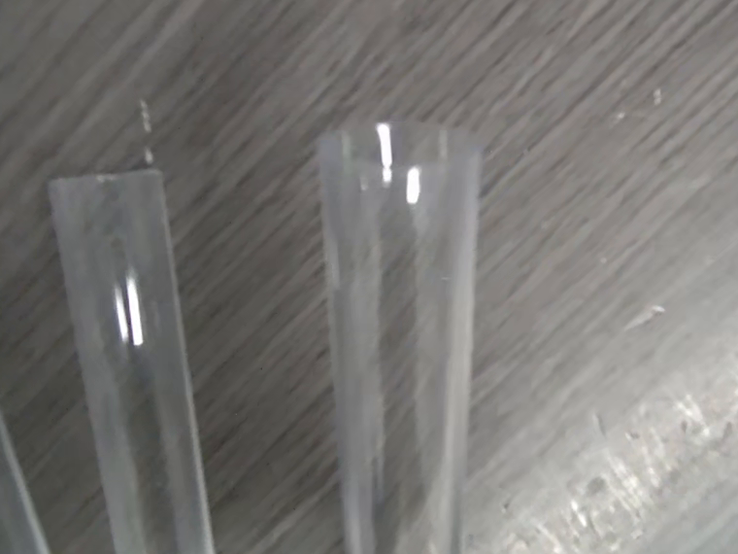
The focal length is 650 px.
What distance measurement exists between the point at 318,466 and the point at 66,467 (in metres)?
0.044

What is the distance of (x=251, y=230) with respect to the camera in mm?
105

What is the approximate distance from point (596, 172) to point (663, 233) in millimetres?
15

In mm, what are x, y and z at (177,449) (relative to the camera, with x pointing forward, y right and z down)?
(112, -33, 28)

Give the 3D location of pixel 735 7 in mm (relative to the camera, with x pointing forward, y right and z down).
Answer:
(98, 56, -38)

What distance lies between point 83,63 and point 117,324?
3.9 cm

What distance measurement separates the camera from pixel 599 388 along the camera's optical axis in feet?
0.357

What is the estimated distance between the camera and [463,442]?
0.111 meters

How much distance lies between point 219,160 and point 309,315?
0.027 m

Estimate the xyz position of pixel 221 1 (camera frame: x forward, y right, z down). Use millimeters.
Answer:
(99, -22, -39)

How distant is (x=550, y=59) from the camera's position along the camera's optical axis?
100 mm

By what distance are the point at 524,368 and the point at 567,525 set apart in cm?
2.8

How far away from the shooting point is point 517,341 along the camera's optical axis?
0.108 meters

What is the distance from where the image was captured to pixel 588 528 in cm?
11.3

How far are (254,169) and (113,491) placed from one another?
58 mm

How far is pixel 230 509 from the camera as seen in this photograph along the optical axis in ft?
0.375

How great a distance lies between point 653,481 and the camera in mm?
112

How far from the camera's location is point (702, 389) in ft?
0.356
